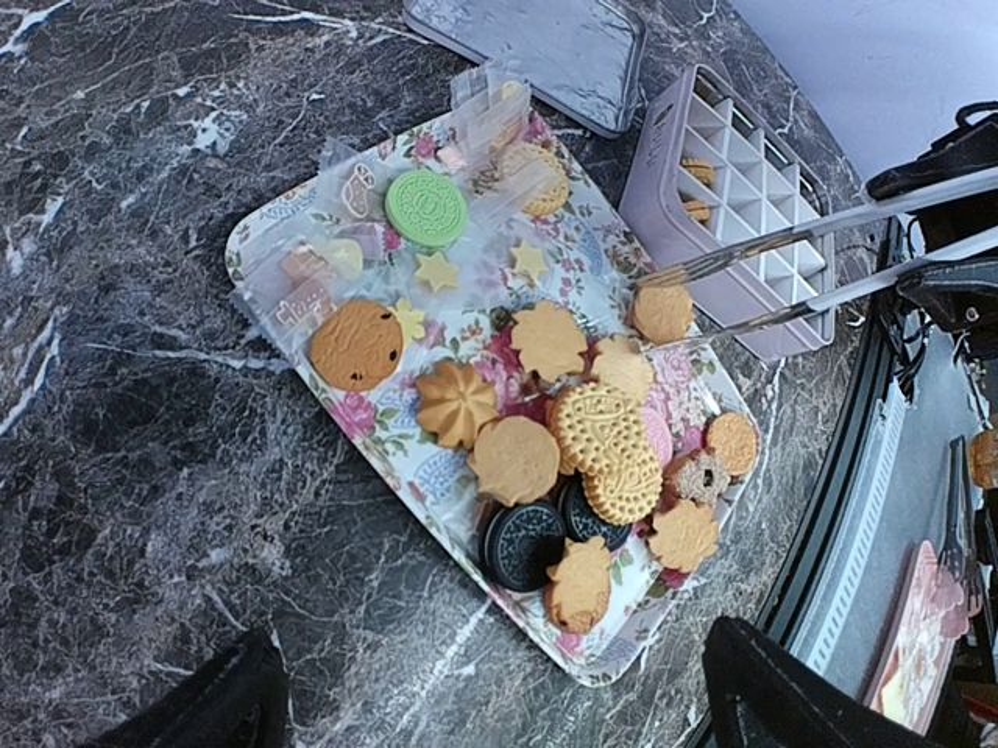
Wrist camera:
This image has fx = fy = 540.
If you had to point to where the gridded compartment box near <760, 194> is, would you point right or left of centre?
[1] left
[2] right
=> 2
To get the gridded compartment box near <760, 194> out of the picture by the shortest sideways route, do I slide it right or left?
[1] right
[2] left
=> 1
